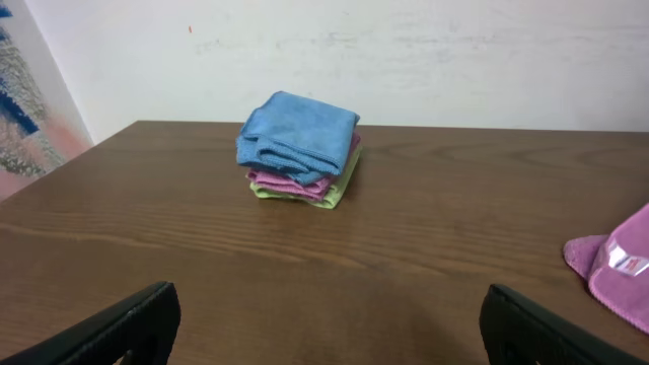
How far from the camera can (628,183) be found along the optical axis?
1.379 feet

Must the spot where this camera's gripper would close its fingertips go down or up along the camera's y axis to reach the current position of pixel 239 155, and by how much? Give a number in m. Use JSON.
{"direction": "up", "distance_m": 0.065}

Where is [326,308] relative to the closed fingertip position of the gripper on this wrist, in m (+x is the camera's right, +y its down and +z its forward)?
(0.000, 0.075, 0.189)

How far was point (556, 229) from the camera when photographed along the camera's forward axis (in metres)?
0.352

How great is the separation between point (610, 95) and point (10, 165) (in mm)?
1127

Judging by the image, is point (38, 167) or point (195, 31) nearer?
point (195, 31)

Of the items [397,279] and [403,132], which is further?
[403,132]

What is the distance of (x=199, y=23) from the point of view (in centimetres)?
63.1

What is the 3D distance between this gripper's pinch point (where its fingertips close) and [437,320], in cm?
21.2

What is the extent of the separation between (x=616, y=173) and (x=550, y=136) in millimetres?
127

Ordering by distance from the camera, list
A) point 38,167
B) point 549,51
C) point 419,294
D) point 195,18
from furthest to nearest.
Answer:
point 38,167 > point 195,18 > point 549,51 > point 419,294

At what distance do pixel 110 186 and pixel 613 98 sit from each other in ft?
2.670

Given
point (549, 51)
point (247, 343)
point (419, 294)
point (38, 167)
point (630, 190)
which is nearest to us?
point (247, 343)

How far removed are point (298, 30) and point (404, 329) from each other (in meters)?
0.536

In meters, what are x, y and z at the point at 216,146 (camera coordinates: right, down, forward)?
(-0.194, -0.064, 0.579)

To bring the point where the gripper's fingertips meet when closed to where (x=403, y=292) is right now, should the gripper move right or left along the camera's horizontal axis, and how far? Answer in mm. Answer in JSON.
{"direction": "right", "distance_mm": 69}

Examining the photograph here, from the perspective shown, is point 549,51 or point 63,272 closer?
point 63,272

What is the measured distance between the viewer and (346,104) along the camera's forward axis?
2.149ft

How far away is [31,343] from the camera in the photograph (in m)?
0.271

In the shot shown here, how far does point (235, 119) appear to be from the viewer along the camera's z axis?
72.0cm

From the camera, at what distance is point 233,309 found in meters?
0.289

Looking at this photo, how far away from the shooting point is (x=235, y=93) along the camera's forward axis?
2.261 ft

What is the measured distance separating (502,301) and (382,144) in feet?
1.560

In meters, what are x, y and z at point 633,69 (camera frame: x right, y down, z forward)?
(0.488, -0.181, 0.519)

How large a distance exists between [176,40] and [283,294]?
0.589 m

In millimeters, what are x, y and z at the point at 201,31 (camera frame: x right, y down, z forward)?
(-245, -295, 638)

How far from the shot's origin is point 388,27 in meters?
0.570
